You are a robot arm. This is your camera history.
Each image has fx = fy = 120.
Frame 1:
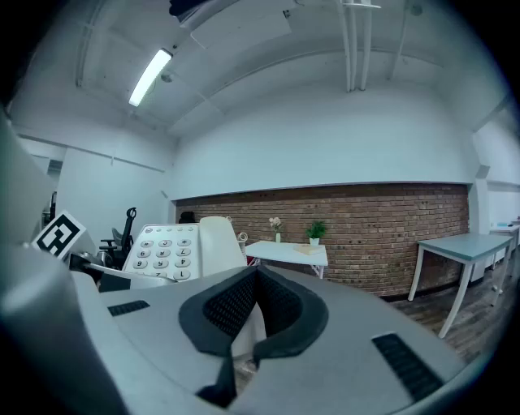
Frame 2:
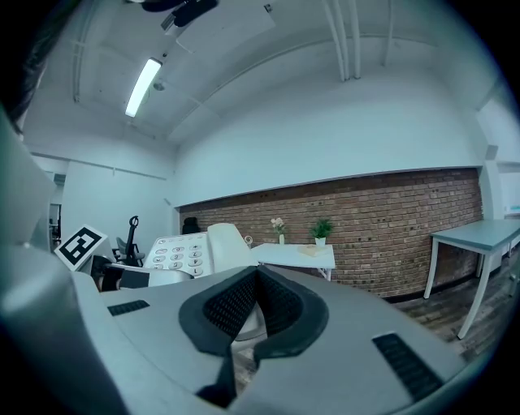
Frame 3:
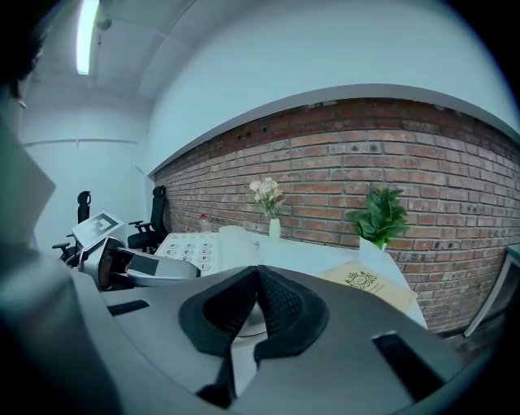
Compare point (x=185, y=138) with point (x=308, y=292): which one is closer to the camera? Point (x=308, y=292).
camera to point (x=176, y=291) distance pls 6cm.
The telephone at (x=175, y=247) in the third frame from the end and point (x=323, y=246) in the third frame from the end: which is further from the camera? Point (x=323, y=246) in the third frame from the end.
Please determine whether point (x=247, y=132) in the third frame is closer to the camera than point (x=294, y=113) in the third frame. No.
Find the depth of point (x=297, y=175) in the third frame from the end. 133cm.
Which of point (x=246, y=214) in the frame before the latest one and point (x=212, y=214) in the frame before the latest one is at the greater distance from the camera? Point (x=212, y=214) in the frame before the latest one.
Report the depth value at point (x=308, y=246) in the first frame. 102cm.
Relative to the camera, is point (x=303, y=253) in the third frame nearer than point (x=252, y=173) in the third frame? Yes.
